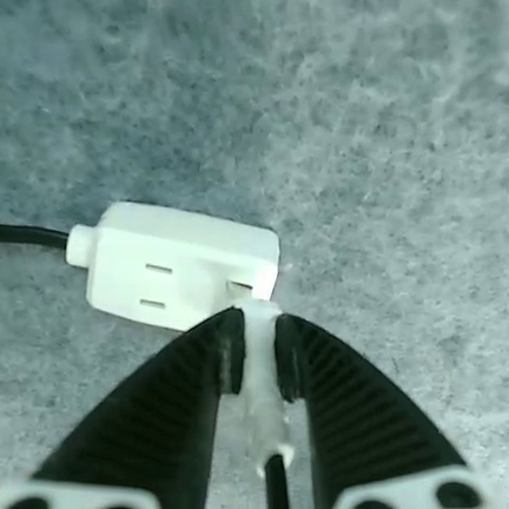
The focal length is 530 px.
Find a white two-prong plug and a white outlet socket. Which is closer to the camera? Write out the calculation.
White two-prong plug: pixel (258, 389), depth: about 11.1 cm
White outlet socket: pixel (176, 264), depth: about 13.7 cm
Comparison: 11.1 < 13.7
Closer: white two-prong plug
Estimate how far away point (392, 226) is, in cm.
14.8
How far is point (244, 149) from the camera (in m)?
0.138
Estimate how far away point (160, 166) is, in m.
0.141
